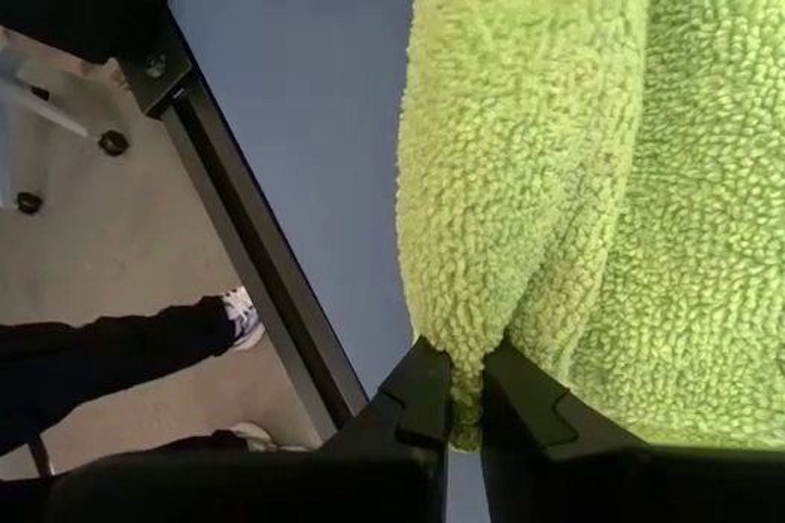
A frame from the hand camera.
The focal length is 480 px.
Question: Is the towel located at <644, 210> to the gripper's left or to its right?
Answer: Hmm, right.

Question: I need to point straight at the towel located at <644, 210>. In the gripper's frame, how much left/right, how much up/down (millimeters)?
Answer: Move the gripper 41 millimeters right and 31 millimeters up.

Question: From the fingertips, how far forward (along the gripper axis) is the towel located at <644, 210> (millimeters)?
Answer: 6 millimeters from the fingertips.

